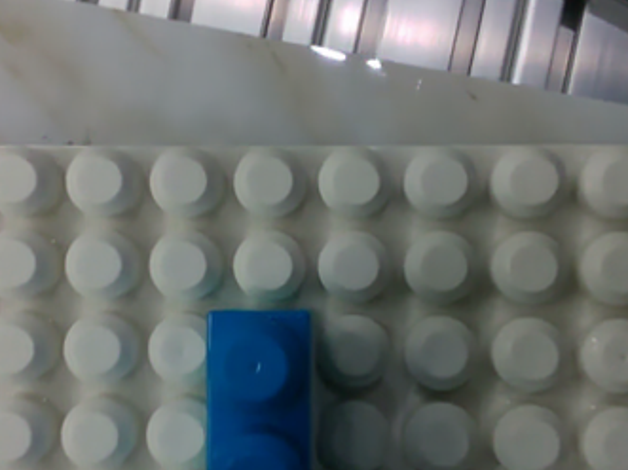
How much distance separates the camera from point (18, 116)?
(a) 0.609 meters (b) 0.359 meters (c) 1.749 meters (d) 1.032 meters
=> b
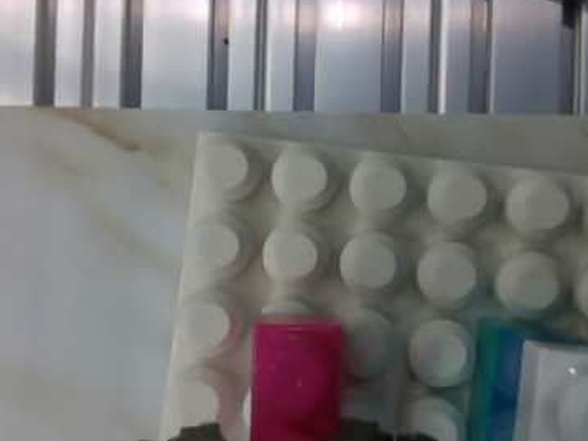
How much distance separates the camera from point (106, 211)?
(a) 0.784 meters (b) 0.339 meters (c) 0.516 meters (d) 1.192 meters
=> b
